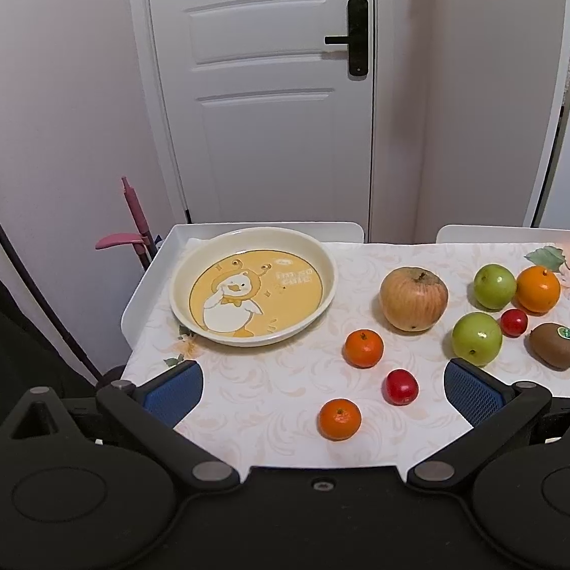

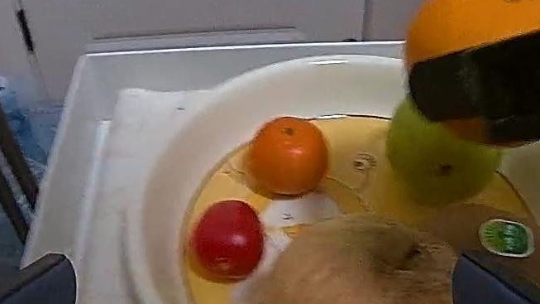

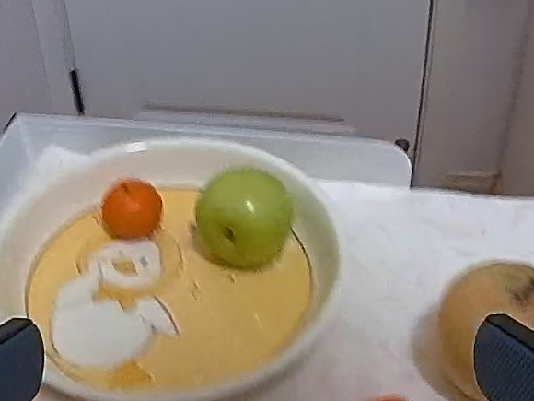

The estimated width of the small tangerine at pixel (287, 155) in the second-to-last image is 3.8 centimetres.
